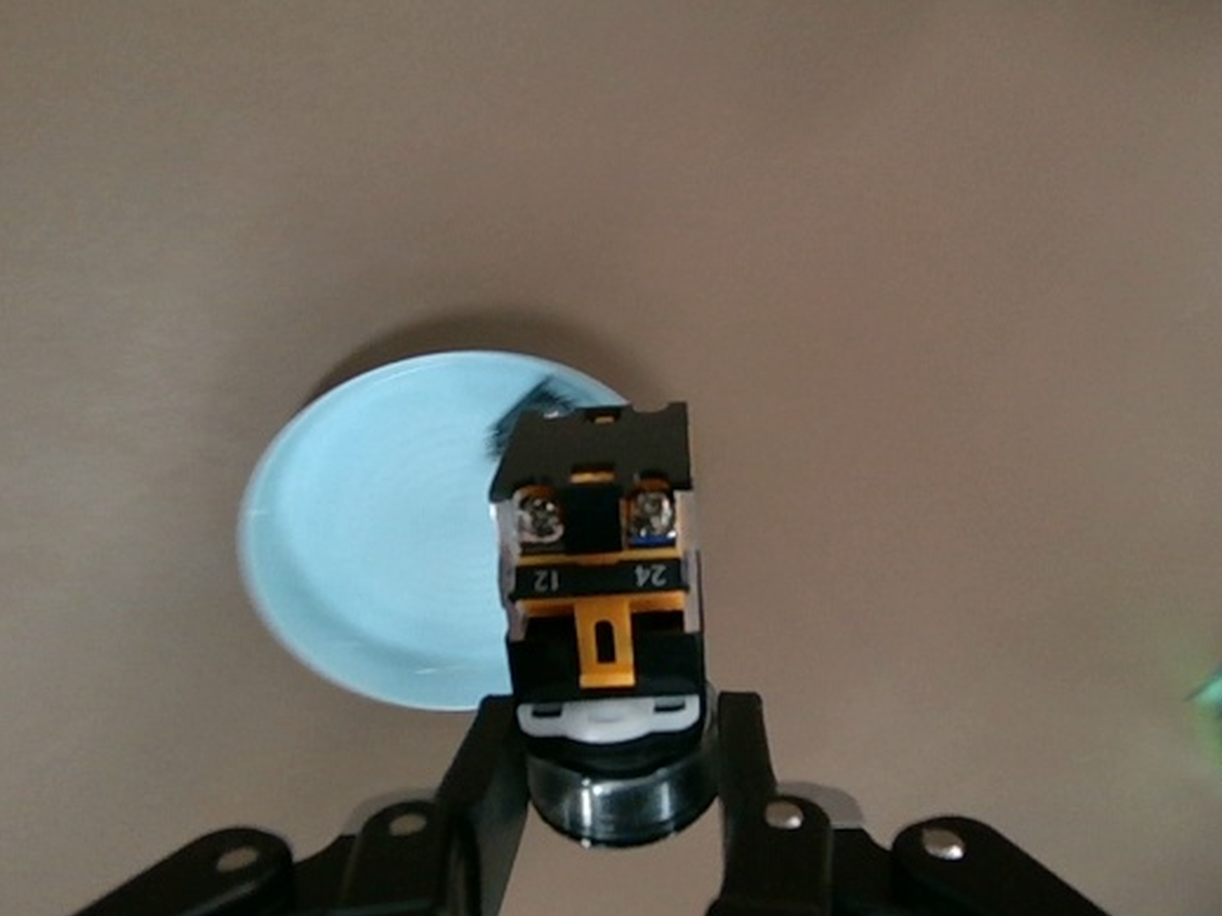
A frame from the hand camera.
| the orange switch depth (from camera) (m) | 0.129 |
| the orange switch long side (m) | 0.070 |
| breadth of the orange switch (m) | 0.028 |
